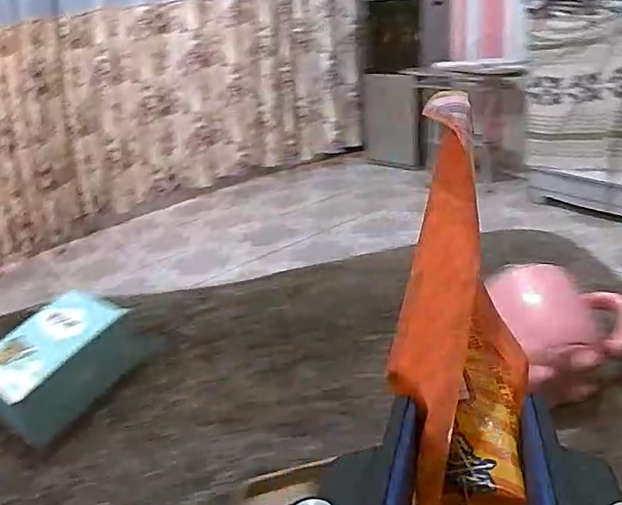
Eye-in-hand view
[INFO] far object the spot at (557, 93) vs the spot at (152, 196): The spot at (152, 196)
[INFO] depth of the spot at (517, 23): 2.41 metres
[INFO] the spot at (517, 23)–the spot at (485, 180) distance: 0.82 metres
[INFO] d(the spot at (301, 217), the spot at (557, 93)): 1.13 metres
